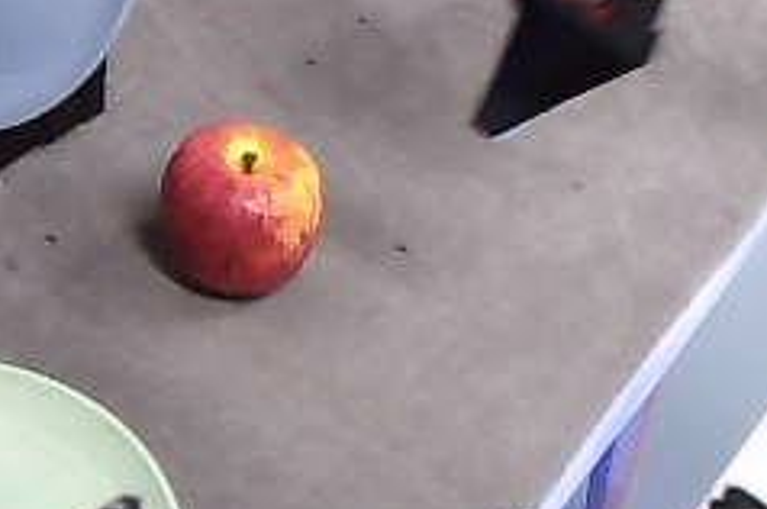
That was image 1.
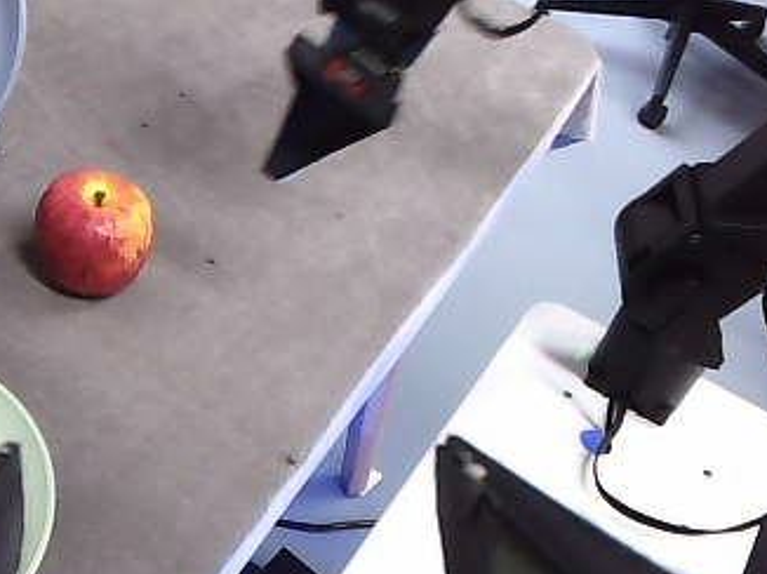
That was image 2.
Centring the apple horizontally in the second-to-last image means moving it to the right.
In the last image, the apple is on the left.
